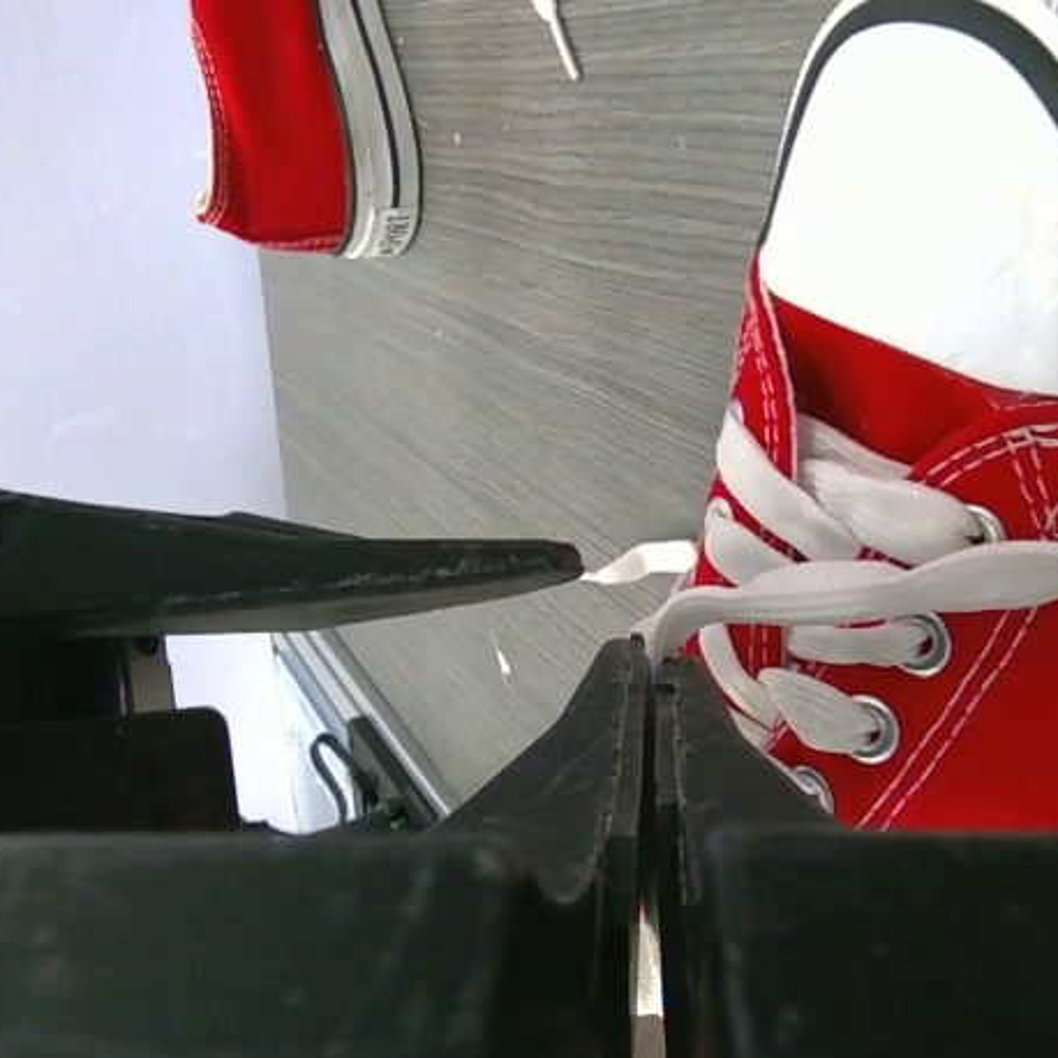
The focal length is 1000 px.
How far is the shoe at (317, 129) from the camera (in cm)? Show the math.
Actual size: about 6.5 cm
Endpoints: (213, 129), (414, 129)
Apparent size = 414 - 213 = 201 px
Distance = focal length * actual size / apparent size = 1000 * 6.5 / 201 = 32.3 cm
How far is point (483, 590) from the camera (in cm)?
15.9
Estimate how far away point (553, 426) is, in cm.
31.2
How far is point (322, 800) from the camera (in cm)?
61.8
